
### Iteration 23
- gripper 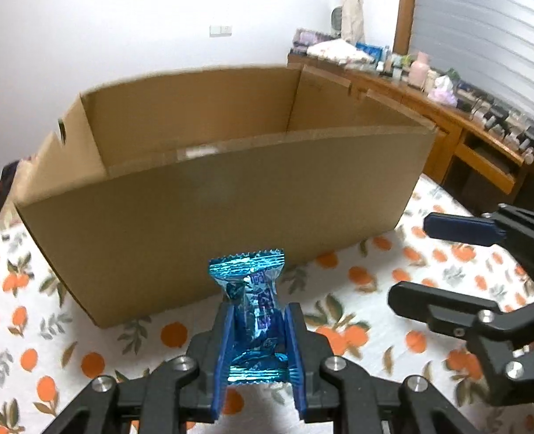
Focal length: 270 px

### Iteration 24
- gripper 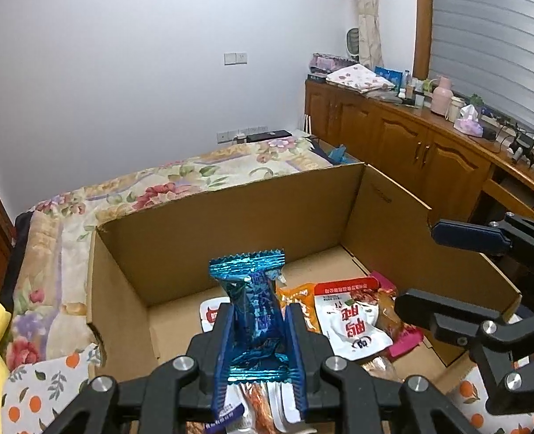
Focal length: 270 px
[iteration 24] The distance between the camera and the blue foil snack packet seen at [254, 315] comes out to 11 centimeters.
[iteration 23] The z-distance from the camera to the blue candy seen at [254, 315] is 11 centimeters.
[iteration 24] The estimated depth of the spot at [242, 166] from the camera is 118 centimeters.
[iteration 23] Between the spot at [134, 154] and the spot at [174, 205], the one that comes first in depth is the spot at [174, 205].
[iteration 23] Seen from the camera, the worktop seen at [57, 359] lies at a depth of 14 centimeters.
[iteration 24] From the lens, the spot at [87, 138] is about 149 centimeters away.
